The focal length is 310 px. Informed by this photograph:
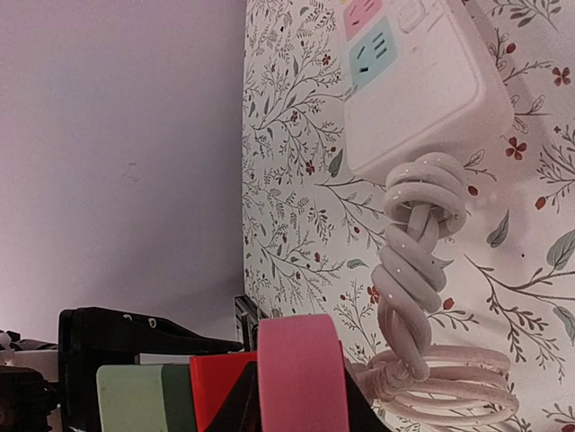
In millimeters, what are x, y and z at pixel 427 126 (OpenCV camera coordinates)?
(51, -32, 101)

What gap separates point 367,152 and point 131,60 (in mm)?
541

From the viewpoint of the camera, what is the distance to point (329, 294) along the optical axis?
340mm

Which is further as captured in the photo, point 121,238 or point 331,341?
point 121,238

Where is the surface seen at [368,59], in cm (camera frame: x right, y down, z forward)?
(4.0, -7.7, 13.6)

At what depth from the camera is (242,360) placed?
0.103 meters

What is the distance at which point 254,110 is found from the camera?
1.618 ft

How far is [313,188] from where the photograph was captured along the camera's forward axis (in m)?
0.355

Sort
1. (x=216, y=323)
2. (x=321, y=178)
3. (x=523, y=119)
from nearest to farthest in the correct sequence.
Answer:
(x=523, y=119)
(x=321, y=178)
(x=216, y=323)

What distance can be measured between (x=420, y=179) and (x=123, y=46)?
1.936 feet

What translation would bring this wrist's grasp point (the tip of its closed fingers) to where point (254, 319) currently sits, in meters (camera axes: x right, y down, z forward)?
(-0.065, 0.145, 0.458)

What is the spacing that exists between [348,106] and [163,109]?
47.6 cm

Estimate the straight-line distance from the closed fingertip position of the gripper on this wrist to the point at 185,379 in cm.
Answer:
4.5

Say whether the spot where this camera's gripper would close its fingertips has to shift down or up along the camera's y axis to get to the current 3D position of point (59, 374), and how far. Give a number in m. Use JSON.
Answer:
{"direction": "down", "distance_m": 0.035}

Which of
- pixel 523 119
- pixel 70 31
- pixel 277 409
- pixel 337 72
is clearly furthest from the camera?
pixel 70 31

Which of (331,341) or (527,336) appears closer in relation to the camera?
(331,341)

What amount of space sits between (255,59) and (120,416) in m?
0.516

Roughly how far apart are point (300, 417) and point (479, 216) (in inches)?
6.82

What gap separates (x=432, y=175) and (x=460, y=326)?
0.491ft

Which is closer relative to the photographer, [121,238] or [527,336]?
[527,336]

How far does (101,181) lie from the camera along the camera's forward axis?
483 millimetres

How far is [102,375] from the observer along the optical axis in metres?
0.101

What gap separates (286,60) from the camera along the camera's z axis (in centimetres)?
38.8

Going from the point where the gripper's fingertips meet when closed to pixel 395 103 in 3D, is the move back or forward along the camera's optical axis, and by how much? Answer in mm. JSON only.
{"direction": "forward", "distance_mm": 24}

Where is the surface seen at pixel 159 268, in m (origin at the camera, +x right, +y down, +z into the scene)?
(-0.250, 0.105, 0.553)

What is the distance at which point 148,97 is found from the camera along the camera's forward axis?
0.502 m

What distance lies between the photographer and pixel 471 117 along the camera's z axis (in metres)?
0.088
